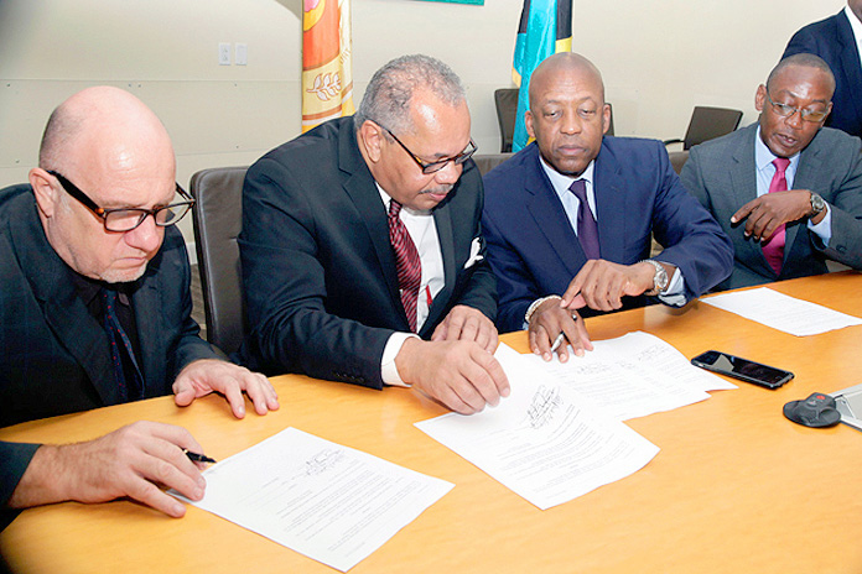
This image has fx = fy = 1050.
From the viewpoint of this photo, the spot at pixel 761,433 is 45.1 inches away.
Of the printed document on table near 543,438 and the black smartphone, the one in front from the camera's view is the printed document on table.
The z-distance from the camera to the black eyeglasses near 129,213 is 45.6 inches.
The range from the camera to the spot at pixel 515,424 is 44.8 inches.
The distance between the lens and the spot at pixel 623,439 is 43.9 inches.
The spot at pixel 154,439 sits 39.4 inches from the camera.
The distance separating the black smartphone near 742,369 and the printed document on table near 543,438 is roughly 12.6 inches.
